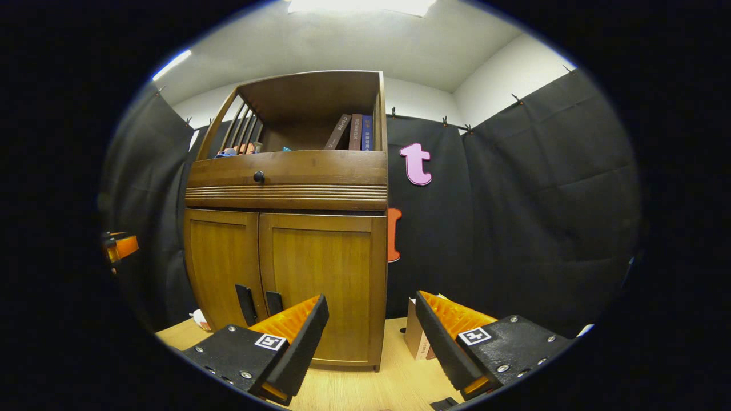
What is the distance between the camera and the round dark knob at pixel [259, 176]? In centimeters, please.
It's 36.4 cm away.

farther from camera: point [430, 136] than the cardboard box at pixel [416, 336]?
Yes.

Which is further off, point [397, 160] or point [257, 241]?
point [397, 160]

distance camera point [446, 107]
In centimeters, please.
201.4 cm or so.

